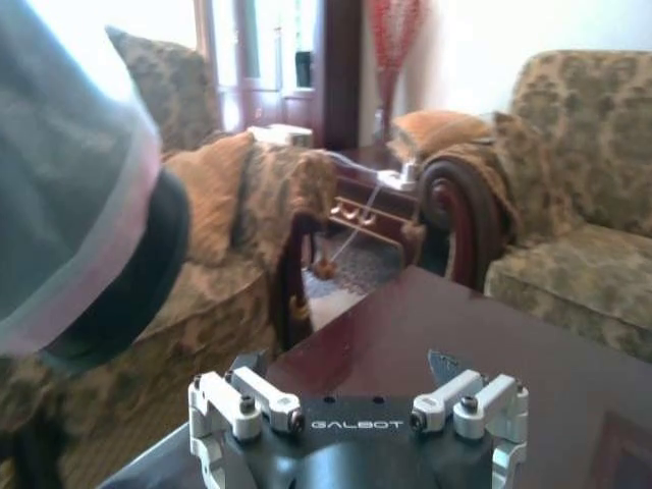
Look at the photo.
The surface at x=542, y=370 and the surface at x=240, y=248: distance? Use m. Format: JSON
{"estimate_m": 0.839}
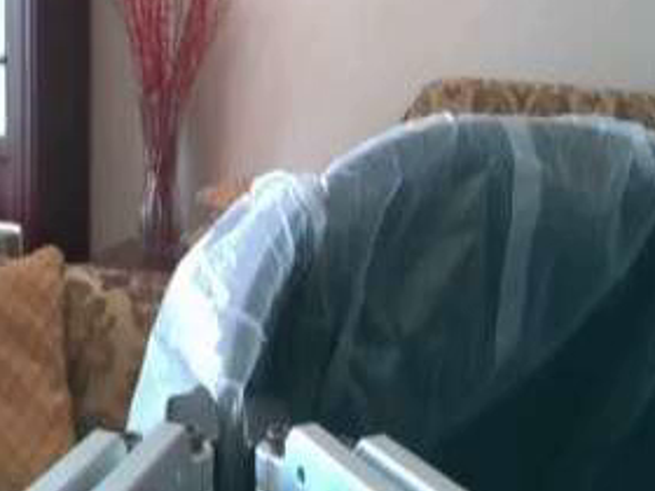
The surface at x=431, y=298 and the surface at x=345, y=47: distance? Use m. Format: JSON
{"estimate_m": 2.280}
